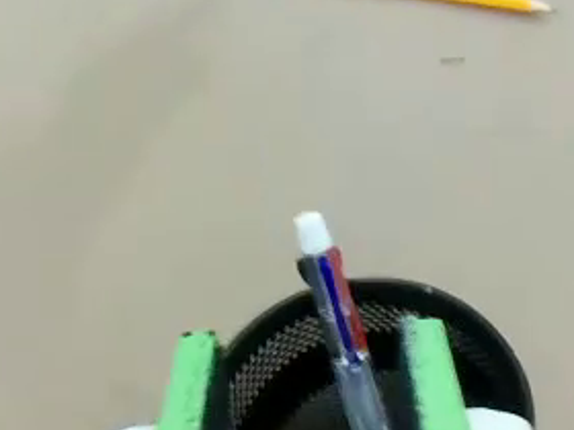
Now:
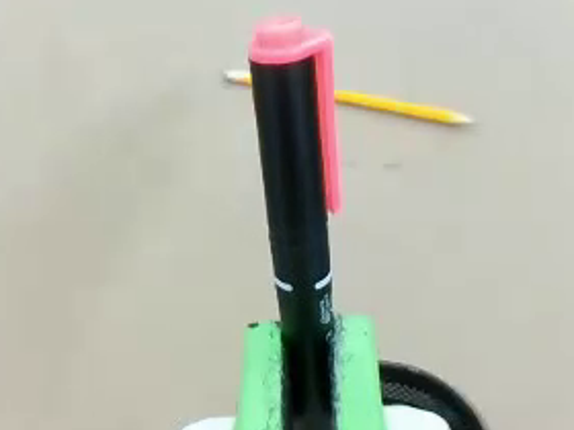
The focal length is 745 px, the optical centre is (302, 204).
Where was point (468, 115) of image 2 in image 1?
[547, 3]
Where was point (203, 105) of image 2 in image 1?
[239, 6]
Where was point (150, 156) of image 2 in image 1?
[175, 64]
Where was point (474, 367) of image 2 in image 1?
[547, 304]
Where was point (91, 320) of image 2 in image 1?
[90, 247]
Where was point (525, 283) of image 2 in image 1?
out of view
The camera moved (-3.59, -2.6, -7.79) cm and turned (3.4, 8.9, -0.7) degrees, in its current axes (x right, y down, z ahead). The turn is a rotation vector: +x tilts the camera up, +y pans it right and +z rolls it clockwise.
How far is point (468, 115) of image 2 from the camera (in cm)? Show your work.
In image 1: (547, 3)
Lens distortion: too large to triangulate
Depth by eye ≈ 47.8 cm
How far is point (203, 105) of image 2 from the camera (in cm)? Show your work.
In image 1: (239, 6)
Lens distortion: small
Without the rotation = (239, 6) rotated by (-3.4, -8.9, 0.7) degrees = (124, 47)
Disparity in x = 124 − 203 = -79 px
Pixels from centre = 124 − 302 = -178 px
Depth = (focal length × move right − pixels from centre × move ahead) / disparity = (745 × (-3.59) − (-178) × (-7.79)) / (-79) = (-2674.55 − 1386.62) / (-79) = -4061.17 / (-79) = 51.4 cm
